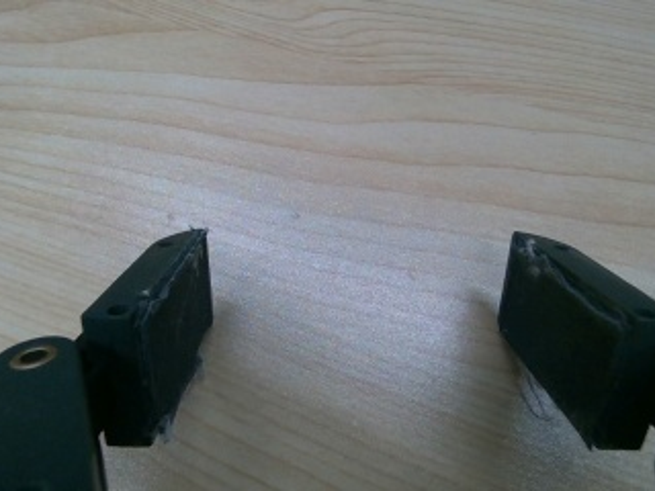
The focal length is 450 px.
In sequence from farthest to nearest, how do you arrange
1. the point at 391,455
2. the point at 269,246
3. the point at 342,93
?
the point at 342,93 → the point at 269,246 → the point at 391,455

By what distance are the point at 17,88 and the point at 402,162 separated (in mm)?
123

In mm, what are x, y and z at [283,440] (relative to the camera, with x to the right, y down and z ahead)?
(-9, 40, 91)

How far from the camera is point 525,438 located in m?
0.092

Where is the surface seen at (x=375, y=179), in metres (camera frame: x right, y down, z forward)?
(0.013, -0.018, 0.123)

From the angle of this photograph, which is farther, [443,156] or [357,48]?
[357,48]

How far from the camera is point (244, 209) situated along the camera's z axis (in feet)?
0.386

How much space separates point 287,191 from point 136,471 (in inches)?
2.90

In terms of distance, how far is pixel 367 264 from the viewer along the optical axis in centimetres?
11.1

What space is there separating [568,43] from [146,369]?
163 mm

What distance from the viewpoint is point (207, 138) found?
129 millimetres

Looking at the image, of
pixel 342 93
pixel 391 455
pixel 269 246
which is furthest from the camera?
pixel 342 93

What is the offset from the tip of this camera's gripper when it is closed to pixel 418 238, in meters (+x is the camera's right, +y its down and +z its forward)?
(0.016, -0.008, 0.002)

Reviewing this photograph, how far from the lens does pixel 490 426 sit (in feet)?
0.306

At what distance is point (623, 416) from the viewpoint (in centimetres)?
6.4

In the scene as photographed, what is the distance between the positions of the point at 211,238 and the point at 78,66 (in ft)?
0.268

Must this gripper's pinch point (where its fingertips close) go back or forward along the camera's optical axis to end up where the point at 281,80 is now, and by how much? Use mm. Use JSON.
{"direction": "forward", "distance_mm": 28}

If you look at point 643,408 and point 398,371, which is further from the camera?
point 398,371

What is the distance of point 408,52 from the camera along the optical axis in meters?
0.147

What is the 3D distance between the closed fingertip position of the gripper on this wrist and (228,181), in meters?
0.043

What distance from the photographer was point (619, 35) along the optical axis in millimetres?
152

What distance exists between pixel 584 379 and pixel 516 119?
90mm

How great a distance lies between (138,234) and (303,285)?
4.5cm

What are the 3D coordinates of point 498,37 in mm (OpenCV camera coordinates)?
(58, -71, 151)

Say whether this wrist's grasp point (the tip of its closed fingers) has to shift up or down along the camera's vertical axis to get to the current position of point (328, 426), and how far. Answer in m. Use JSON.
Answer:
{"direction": "down", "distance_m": 0.031}

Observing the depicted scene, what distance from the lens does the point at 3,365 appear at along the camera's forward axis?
0.057 meters

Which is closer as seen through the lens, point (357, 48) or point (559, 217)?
point (559, 217)
